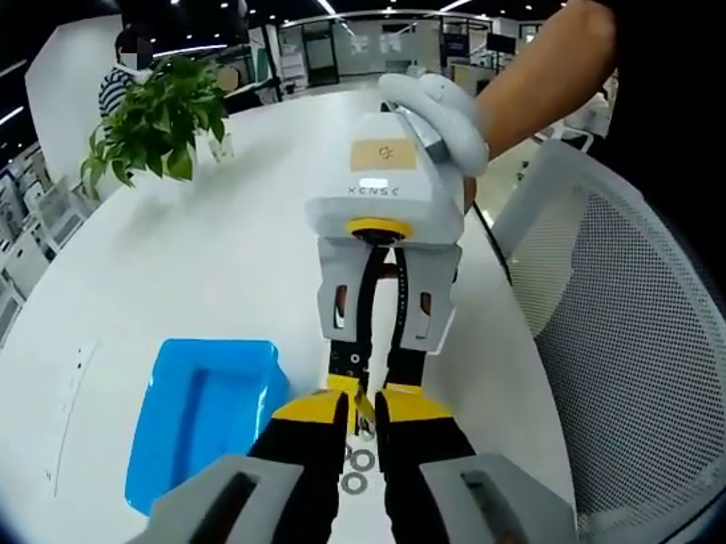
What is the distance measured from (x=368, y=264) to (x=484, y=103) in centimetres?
16.0

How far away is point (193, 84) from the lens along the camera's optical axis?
40.6 centimetres

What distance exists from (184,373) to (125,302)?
0.229m

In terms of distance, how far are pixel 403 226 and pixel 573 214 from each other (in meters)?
0.259

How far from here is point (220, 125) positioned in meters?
0.509

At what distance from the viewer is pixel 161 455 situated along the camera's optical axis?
0.158m

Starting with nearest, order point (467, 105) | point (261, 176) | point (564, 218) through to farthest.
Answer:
point (467, 105) → point (564, 218) → point (261, 176)

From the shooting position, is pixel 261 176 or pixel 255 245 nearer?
pixel 255 245

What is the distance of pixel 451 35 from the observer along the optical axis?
390.5 centimetres

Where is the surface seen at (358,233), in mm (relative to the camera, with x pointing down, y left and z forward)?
(-16, 2, 115)

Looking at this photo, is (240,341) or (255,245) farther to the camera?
(255,245)

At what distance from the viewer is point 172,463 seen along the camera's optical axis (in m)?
0.165

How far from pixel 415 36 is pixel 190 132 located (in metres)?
6.111

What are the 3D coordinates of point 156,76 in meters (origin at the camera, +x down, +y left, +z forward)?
(-0.419, 0.446, 0.368)

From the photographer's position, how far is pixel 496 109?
176 mm

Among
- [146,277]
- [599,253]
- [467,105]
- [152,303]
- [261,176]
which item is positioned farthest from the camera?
[261,176]

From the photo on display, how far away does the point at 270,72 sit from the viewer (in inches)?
56.64

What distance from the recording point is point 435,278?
0.157 meters

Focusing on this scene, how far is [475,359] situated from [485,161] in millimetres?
190

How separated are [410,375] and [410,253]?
0.233ft

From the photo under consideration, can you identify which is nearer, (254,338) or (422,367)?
(422,367)

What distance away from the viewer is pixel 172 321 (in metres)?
0.296

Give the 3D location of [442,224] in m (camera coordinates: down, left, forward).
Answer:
(-0.019, -0.032, 0.109)
